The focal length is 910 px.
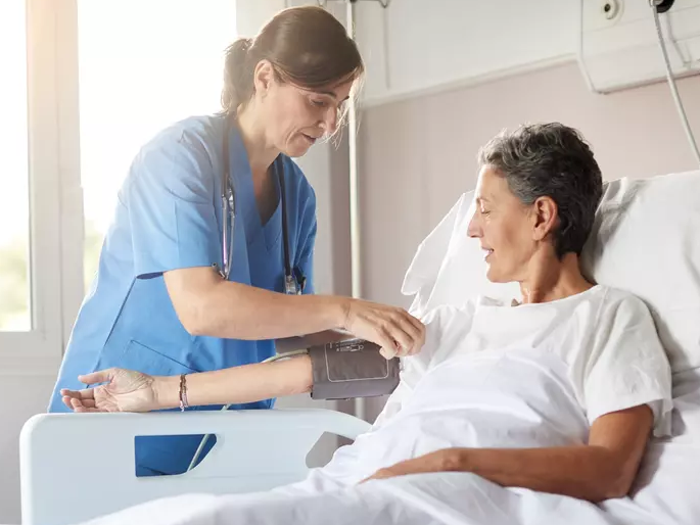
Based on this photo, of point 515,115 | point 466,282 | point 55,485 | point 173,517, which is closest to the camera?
point 173,517

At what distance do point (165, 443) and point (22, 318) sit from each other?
1121 mm

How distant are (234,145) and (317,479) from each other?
68cm

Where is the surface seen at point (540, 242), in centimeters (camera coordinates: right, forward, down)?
(31, 145, -3)

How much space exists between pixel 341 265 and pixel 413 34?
73cm

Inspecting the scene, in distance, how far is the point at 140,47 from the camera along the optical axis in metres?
2.69

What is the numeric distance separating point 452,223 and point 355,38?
1.15 metres

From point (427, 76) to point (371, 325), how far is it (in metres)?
1.30

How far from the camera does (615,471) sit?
43.7 inches

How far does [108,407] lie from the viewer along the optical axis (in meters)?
1.52

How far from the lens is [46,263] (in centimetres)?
250

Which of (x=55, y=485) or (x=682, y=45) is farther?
(x=682, y=45)

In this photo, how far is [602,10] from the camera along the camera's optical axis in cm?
198

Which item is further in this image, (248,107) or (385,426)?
(248,107)

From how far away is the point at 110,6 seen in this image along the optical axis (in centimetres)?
265

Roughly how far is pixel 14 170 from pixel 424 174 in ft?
3.74

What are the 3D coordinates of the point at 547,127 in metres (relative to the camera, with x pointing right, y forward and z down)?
(0.32, 1.47, -0.22)

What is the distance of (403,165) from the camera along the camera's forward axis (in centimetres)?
262

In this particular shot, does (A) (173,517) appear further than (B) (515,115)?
No

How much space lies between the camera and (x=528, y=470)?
1.10m

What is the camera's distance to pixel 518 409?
126 cm

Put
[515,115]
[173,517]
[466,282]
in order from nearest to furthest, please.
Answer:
1. [173,517]
2. [466,282]
3. [515,115]

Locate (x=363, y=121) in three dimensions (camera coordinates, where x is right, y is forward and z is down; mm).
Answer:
(40, 2751, -429)
